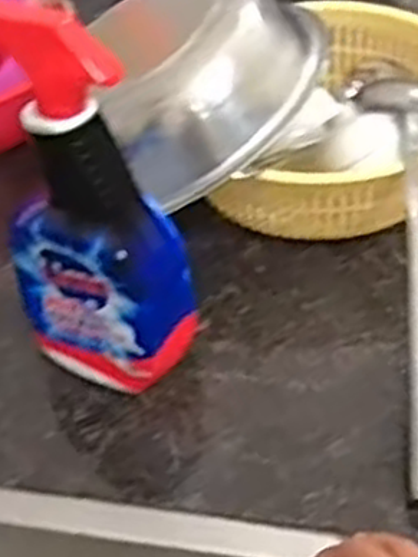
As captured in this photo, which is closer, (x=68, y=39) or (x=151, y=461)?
(x=68, y=39)

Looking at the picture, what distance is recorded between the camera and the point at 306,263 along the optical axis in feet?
2.600

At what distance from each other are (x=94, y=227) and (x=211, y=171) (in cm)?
20.0

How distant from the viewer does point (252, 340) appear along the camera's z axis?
0.731 meters

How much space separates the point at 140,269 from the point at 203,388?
114 millimetres

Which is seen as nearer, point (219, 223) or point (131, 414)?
point (131, 414)

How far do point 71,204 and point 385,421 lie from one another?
25.1 centimetres

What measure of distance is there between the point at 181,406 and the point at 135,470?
0.059 meters

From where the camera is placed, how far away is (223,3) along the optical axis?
0.778 meters

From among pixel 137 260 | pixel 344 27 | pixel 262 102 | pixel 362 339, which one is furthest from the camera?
pixel 344 27

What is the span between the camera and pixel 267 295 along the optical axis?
2.528 feet

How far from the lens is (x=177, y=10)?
0.813 m

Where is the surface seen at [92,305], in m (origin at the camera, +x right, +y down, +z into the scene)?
(-0.079, 0.018, 0.670)

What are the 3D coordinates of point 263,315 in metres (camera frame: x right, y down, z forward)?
(0.041, 0.028, 0.750)

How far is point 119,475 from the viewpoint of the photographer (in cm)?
65.5

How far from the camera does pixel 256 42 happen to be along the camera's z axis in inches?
30.65

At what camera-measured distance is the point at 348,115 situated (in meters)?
0.769

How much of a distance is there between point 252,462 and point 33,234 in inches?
8.18

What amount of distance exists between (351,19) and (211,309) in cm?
32.2

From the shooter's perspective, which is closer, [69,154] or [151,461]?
[69,154]

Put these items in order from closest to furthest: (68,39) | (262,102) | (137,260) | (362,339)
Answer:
(68,39), (137,260), (362,339), (262,102)

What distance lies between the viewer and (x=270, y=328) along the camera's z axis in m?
0.740

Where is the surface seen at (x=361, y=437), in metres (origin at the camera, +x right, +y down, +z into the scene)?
(0.100, 0.104, 0.654)
